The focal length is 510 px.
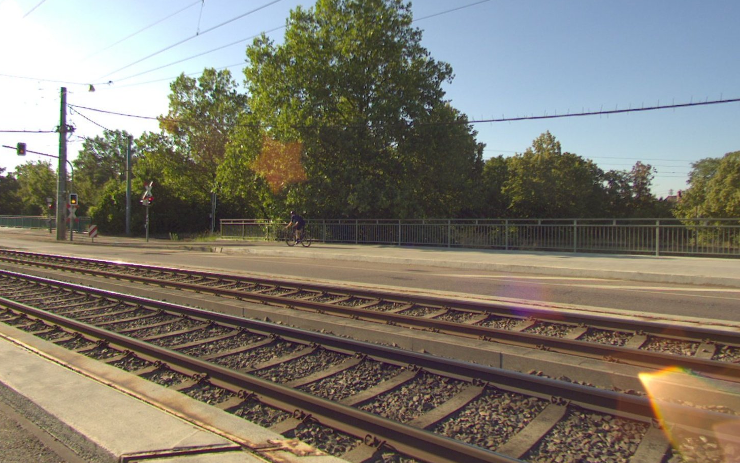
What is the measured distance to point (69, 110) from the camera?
33905 millimetres

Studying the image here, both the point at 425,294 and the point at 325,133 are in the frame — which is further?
the point at 325,133

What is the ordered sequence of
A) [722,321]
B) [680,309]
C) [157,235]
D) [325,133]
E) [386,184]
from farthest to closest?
[157,235]
[386,184]
[325,133]
[680,309]
[722,321]

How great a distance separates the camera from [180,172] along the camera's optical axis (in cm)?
4275

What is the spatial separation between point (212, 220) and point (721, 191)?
4565 centimetres

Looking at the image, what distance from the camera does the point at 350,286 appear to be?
42.3 feet

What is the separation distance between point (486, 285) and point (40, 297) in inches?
399

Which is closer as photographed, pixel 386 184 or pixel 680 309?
pixel 680 309

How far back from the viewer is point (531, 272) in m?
15.5

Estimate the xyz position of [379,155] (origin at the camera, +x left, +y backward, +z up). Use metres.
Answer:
(-0.44, -25.46, 3.72)

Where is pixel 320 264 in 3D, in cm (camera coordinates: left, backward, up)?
(202, -2054, -128)

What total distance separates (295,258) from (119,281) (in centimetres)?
1019

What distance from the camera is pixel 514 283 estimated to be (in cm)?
1369

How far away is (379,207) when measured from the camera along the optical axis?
75.7 ft

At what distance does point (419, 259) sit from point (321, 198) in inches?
322

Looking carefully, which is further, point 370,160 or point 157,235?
point 157,235

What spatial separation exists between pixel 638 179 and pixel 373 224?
69.3 metres

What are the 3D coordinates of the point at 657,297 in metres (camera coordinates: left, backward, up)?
(-6.02, -11.16, -1.33)

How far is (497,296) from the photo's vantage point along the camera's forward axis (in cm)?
1124

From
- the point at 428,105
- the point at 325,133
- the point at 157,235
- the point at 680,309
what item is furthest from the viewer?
the point at 157,235

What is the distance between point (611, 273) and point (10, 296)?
14635 mm

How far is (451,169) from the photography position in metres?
27.6

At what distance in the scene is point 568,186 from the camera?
46.6m
